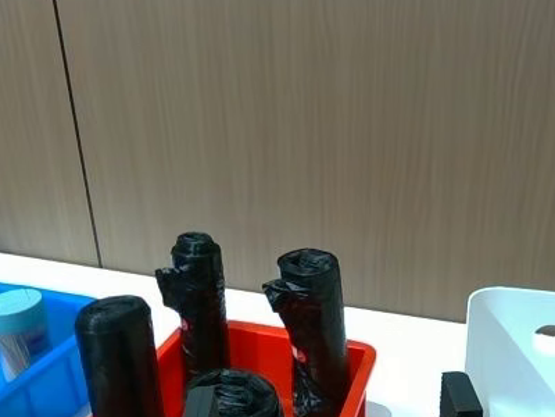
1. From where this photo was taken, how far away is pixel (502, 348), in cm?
44.9 cm
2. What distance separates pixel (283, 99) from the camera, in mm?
599 mm
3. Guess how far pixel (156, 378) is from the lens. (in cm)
35.7 cm
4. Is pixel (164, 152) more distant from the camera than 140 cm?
No
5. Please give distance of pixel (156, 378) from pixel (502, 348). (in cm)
28.6 cm
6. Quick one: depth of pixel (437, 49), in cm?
52.2 cm
